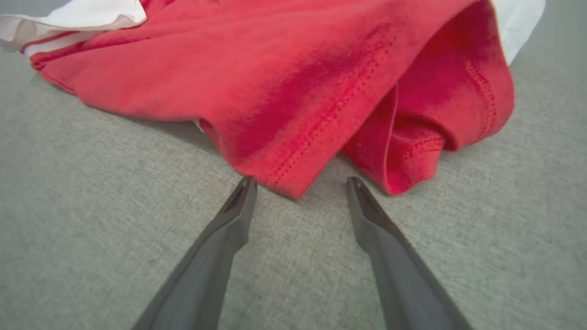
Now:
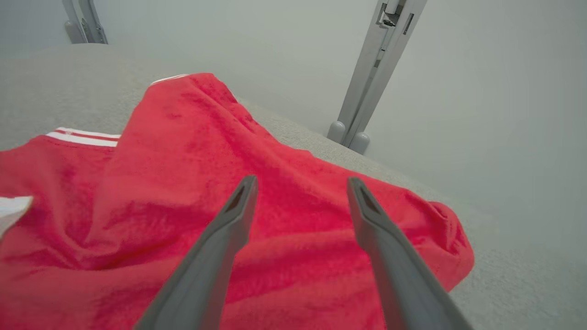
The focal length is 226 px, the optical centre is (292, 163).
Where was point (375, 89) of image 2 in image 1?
out of view
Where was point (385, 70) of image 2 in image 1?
out of view
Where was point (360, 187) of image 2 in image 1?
on the gripper
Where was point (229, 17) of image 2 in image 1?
out of view
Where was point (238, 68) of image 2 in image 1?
out of view
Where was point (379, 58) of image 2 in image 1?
out of view
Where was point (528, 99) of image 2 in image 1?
out of view
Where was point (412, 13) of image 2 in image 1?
out of view
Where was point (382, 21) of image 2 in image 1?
out of view
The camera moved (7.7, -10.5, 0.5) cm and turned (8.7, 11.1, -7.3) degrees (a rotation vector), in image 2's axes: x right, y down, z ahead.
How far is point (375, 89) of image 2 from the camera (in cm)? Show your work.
Match in image 1: out of view, so can't triangulate
Estimated depth ≈ 50.3 cm
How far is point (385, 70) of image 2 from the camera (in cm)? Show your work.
Match in image 1: out of view, so can't triangulate
Estimated depth ≈ 47.3 cm
